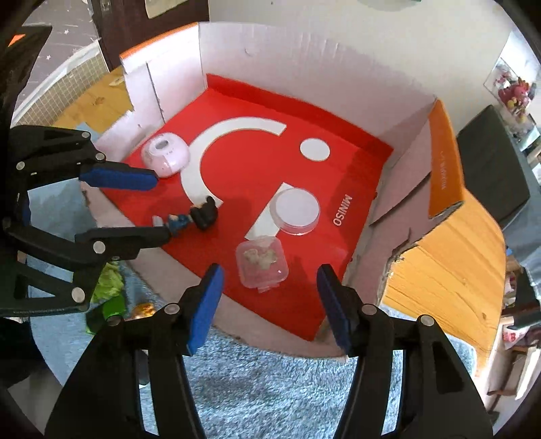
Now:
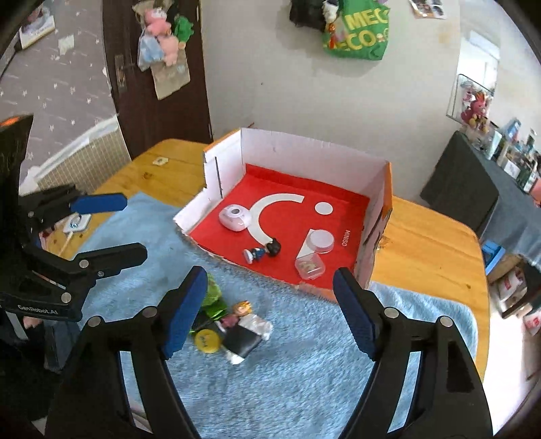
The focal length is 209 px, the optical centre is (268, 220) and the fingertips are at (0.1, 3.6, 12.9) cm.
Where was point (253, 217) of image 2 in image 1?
[193, 154]
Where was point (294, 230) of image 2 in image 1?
[255, 183]
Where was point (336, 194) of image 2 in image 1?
[341, 131]
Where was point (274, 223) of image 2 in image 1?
[224, 166]
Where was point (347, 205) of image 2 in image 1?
[354, 152]
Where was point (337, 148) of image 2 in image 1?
[352, 59]
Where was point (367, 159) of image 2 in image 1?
[401, 86]
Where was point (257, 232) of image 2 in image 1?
[192, 180]
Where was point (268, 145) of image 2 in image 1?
[239, 46]
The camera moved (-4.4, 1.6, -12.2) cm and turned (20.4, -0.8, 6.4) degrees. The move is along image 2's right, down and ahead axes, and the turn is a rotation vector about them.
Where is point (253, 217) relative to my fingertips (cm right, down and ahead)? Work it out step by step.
Match in image 1: (193, 154)
Lens distortion: small
Corrected for the turn = (193, 154) rotated by (-20.4, 0.8, -6.4) degrees = (197, 239)
Shift in x = 197 - 253 = -56 px
Pixels from centre = 197 - 268 = -71 px
Depth = (focal length · move right - pixels from centre · move ahead) / shift = (209 · (-4.4) - (-71) · (-12.2)) / (-56) = (-919.6 - 866.2) / (-56) = -1785.8 / (-56) = 31.9 cm
Right of the camera = (x - centre x) · depth / focal length = (253 - 268) · 31.9 / 209 = -2.3 cm
Down from the camera = (y - centre y) · depth / focal length = (217 - 220) · 31.9 / 209 = -0.5 cm
From the fingertips = (right, down, depth) - fingertips = (-2.3, -0.5, 31.9) - (0.1, 3.6, 12.9) = (-2.4, -4.1, 19.0) cm
Between the fingers? no
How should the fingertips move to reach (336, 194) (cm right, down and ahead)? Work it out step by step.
Match in image 1: (341, 131)
Lens distortion: too large to triangulate
Depth by eye ≈ 34.0 cm
Right of the camera ≈ 11.6 cm
Down from the camera ≈ -4.4 cm
From the fingertips = (right, down, depth) - fingertips = (11.6, -4.4, 34.0) - (0.1, 3.6, 12.9) = (11.5, -8.0, 21.1) cm
Between the fingers? no
